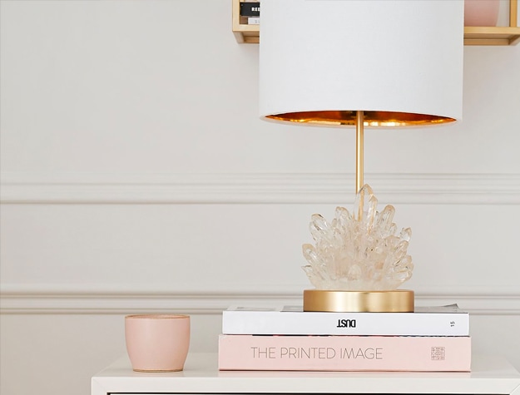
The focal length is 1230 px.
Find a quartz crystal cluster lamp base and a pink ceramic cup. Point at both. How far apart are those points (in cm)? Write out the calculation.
Quartz crystal cluster lamp base: pixel (358, 261), depth ~ 157.0 cm
Pink ceramic cup: pixel (157, 342), depth ~ 153.5 cm
Gap in the image plane ~ 27.2 cm
Depth gap = 157.0 - 153.5 = 3.5 cm
Straight-line distance = sqrt(gap in the image plane**2 + depth gap**2) = sqrt(27.2**2 + 3.5**2) = 27.4 cm
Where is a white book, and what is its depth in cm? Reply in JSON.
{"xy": [345, 321], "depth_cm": 152.9}
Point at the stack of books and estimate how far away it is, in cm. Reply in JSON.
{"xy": [344, 339], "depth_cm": 152.7}
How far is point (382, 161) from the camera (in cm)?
191.7
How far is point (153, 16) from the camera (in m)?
1.928
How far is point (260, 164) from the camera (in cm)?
191.9
